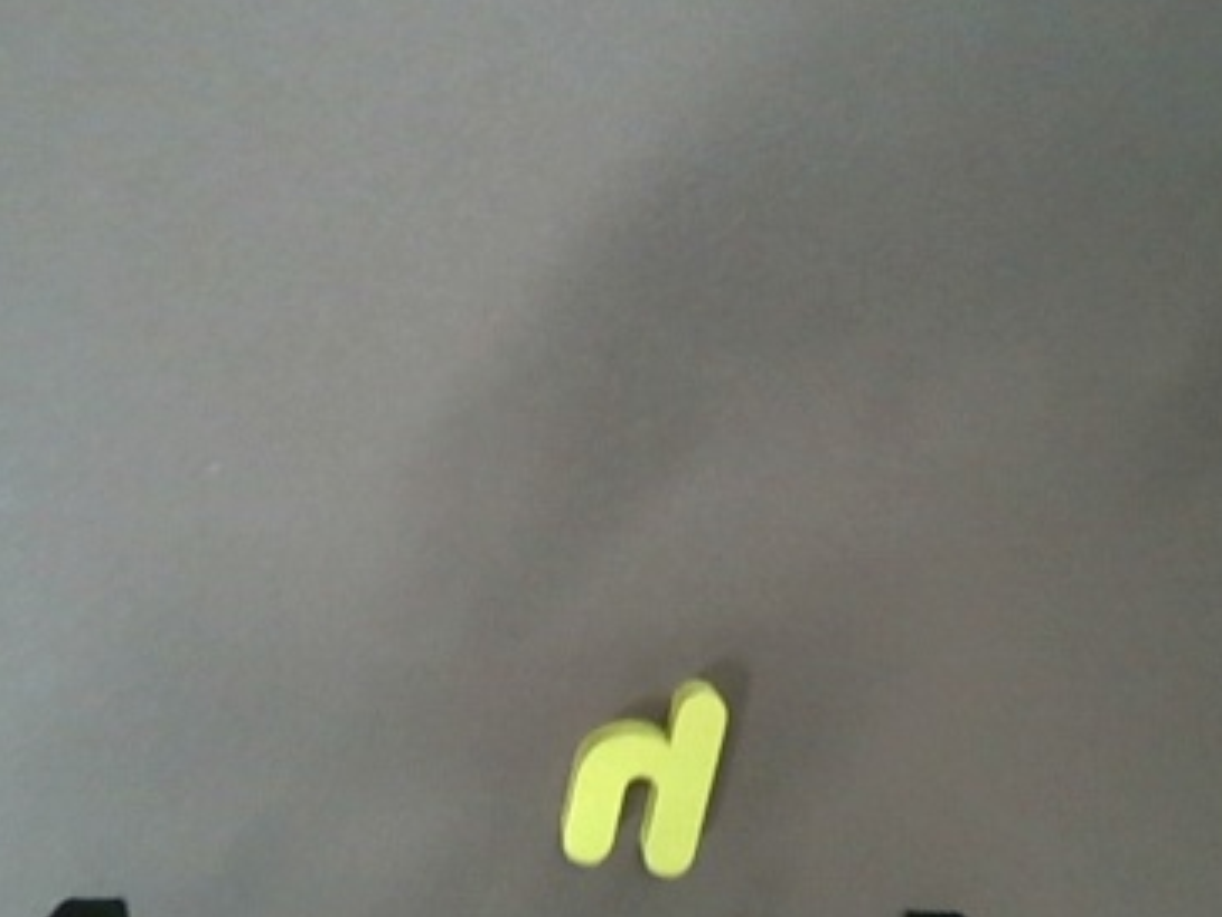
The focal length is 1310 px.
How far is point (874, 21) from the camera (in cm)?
20.6
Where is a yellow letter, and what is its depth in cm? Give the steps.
Pixel: (679, 754)
Opposite edges: (575, 758), (709, 789)
Size in the image = √((709 - 575)² + (789 - 758)²) = 138 px
Real size ≈ 2.3 cm
Depth = focal length × real size / size in the image = 1310 × 2.3 / 138 = 21.8 cm
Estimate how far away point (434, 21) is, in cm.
20.2
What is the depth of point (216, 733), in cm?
22.1
